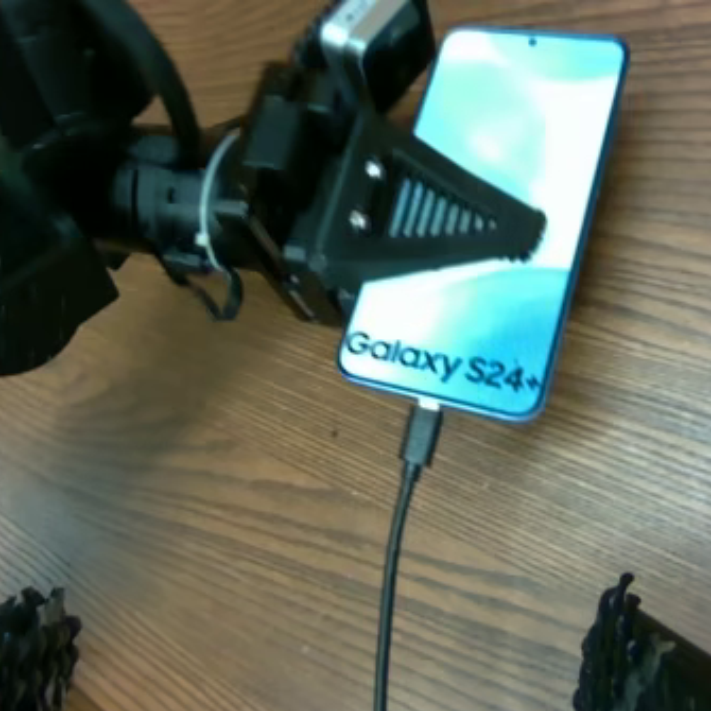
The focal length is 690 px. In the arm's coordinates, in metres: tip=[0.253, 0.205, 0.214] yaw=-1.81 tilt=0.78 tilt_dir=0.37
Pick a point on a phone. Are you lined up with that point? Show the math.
Phone: pixel (457, 327)
Spot straight below the gripper: (603, 554)
Error right in the picture ≈ -0.030 m
Error up in the picture ≈ 0.080 m
Picture right, in the arm's axes = (cos(yaw), sin(yaw)) = (cos(-1.81), sin(-1.81)) = (-0.237, -0.972)
Picture up, in the arm's axes = (-sin(yaw), cos(yaw)) = (0.972, -0.237)
Move = error right × picture right + error up × picture up = -0.030 × (-0.237, -0.972) + 0.080 × (0.972, -0.237) = (0.085, 0.010) m
Target = tip + move = (0.253, 0.205) + (0.085, 0.010) = (0.338, 0.215) m
Length of the move = √(0.085² + 0.010²) = 0.086 m
Lined up (within 0.02 m)? 0.086 ≥ 0.02, so no
